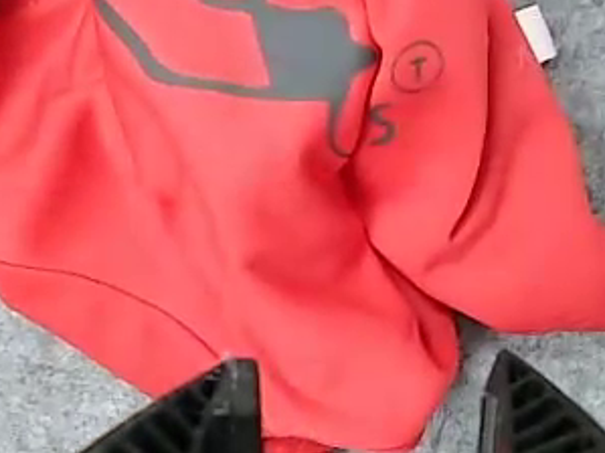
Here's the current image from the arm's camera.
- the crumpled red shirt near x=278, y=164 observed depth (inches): 7.5
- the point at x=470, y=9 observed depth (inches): 7.6
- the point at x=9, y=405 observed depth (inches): 10.4
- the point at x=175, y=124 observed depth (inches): 7.6
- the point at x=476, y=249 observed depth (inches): 8.4
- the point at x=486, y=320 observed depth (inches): 8.8
